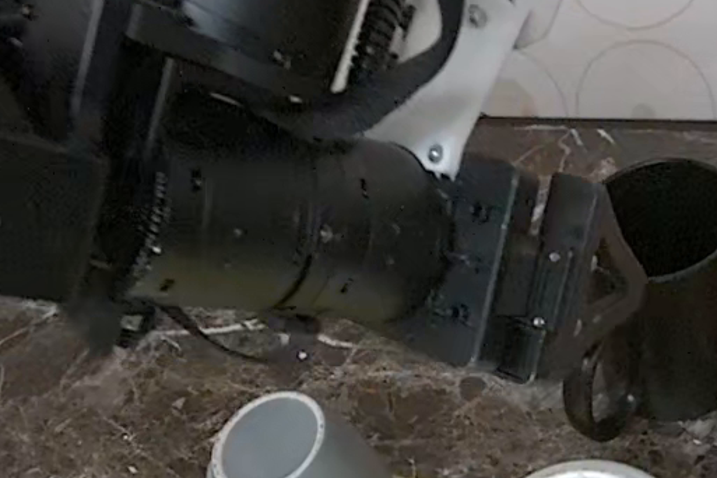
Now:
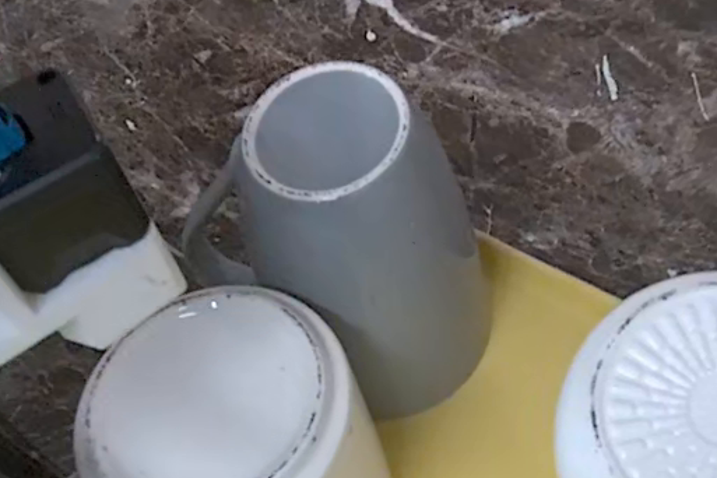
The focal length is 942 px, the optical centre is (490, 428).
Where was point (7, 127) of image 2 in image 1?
moved
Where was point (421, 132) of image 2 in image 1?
[336, 424]
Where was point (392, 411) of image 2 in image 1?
out of view
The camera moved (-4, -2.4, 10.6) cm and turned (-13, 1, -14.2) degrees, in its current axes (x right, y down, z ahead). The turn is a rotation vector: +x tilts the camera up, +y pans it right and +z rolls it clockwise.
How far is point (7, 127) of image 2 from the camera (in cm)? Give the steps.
Match in image 1: it moved, so can't triangulate
Depth ≈ 20.1 cm
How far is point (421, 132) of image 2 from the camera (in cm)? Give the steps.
Match in image 1: (336, 424)
Lens distortion: small, but non-square pixels can throw off triangulation
Depth ≈ 28.7 cm
